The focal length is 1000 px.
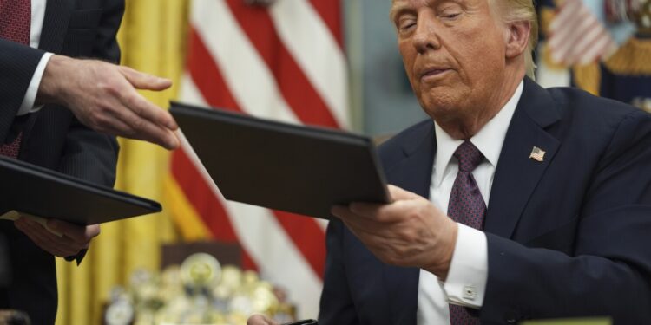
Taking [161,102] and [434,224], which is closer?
[434,224]

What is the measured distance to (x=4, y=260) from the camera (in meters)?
1.94

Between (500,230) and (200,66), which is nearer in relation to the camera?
(500,230)

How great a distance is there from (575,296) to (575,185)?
12.4 inches

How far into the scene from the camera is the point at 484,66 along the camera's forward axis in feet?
7.52

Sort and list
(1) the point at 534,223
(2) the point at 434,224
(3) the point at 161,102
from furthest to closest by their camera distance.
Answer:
(3) the point at 161,102 → (1) the point at 534,223 → (2) the point at 434,224

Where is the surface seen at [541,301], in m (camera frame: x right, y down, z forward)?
(0.42, 0.27, 1.92)

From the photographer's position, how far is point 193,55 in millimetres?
4816

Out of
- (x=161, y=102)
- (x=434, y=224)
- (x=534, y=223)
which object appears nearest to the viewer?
(x=434, y=224)

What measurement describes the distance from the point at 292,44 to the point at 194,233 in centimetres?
106

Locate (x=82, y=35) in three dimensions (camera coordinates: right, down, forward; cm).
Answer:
(-57, -30, 235)

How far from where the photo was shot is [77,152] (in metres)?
2.31

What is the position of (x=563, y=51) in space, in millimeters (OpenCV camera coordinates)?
(1139, -531, 4758)

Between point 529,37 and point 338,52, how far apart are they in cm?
263

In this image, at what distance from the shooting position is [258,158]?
1714mm

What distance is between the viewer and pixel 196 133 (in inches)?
67.8

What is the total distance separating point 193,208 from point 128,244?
356 mm

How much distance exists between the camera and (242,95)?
4.89 meters

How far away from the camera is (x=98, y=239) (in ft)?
14.9

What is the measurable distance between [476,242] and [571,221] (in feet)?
1.10

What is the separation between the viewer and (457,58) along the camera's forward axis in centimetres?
229

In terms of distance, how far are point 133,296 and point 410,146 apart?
1.91 meters

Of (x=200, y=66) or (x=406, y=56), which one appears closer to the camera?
(x=406, y=56)
